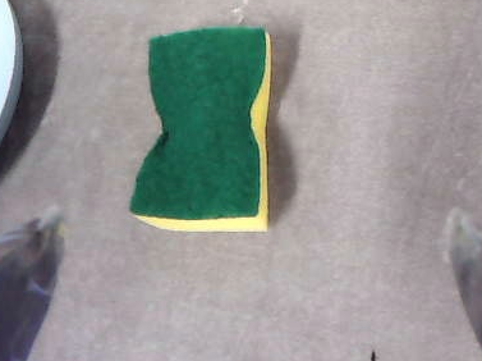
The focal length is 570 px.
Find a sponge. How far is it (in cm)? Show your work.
Location: (203, 173)
Edges: (199, 229), (202, 30)
Apparent size = sqrt((202 - 199)^2 + (229 - 30)^2) = 199 px
Actual size ≈ 10.2 cm
Depth = focal length * actual size / apparent size = 570 * 10.2 / 199 = 29.2 cm
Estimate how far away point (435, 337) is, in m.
0.254
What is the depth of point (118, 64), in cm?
35.4
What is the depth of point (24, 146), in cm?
35.4
